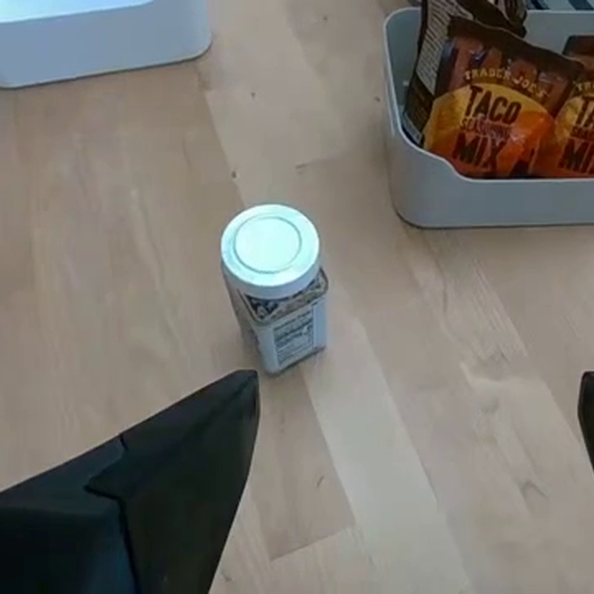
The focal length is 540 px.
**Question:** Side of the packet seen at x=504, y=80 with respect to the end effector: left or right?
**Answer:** Right.

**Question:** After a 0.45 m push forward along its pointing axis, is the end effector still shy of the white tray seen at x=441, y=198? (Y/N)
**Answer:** N.

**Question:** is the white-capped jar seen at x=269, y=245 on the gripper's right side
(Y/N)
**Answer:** N.

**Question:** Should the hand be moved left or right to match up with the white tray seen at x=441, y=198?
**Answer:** Right.

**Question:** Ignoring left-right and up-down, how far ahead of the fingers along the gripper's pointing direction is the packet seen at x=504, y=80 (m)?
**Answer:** 0.245 m.

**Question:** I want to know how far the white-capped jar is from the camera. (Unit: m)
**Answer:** 0.240 m.

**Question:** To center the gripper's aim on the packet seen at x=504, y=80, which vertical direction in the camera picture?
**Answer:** Up.

